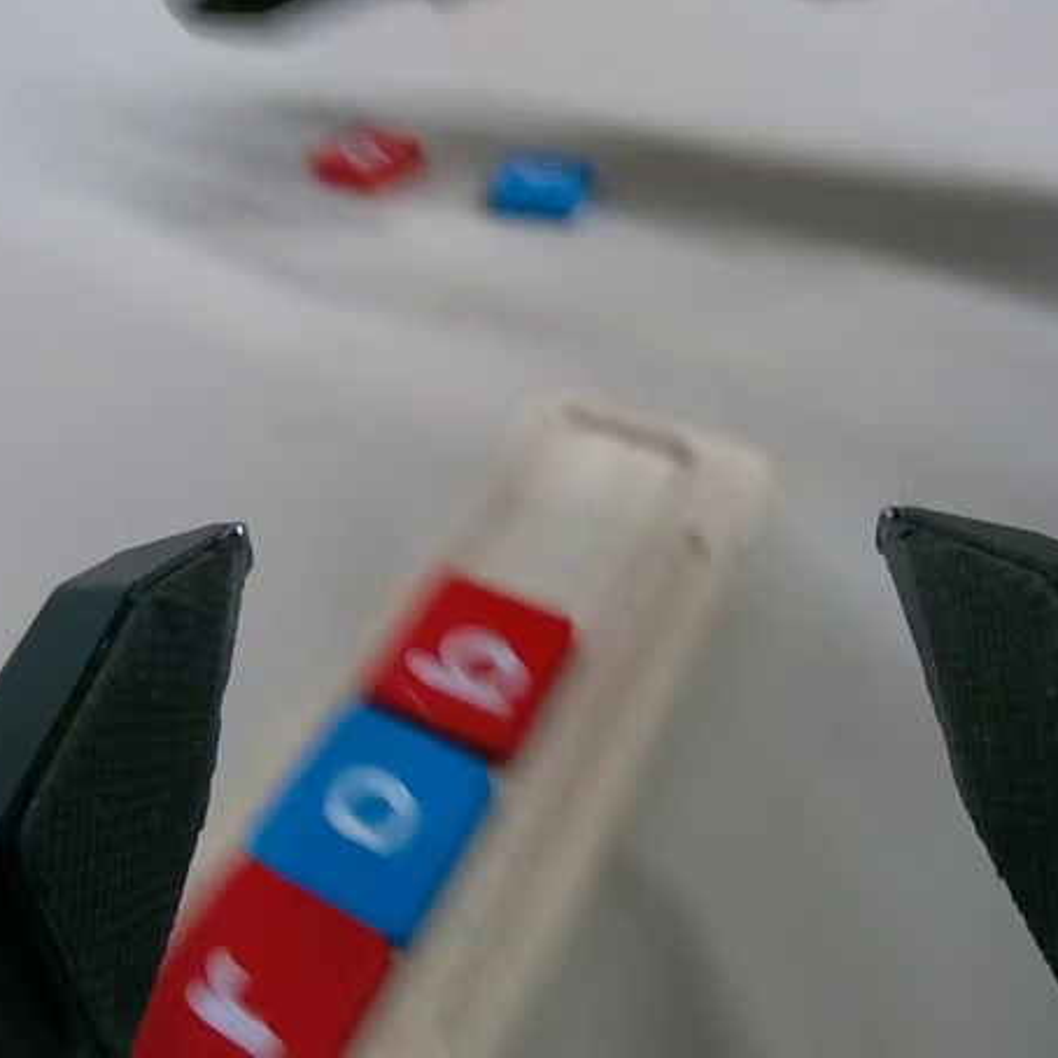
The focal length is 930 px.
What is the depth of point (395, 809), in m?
0.146
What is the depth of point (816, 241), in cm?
28.9
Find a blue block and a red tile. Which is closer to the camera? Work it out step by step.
Blue block: pixel (371, 826), depth ≈ 14.4 cm
Red tile: pixel (474, 667), depth ≈ 16.7 cm
Compare the depths: 14.4 < 16.7
Closer to the camera: blue block
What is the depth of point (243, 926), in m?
0.134
